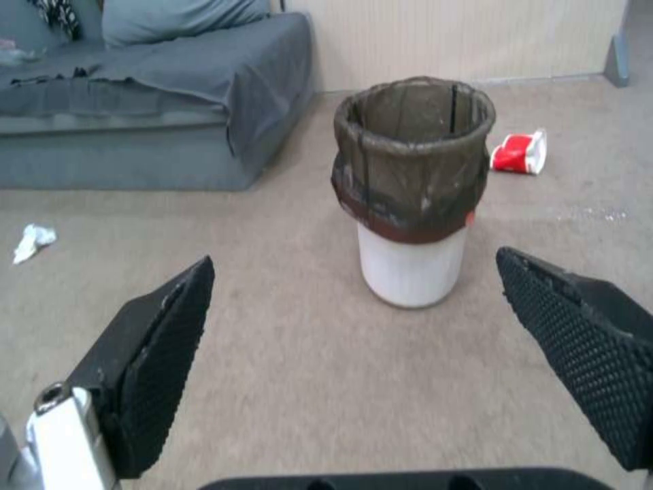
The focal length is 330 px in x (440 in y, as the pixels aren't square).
Could you work out the distance between the surface at (433, 166) and the surface at (395, 156)? No need to be exact.
6 cm
Give the pixel coordinates of the trash bin. It may not be in the frame, in which case answer 'n/a'.
(413, 197)
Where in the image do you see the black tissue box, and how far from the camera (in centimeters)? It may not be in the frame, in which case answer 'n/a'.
n/a
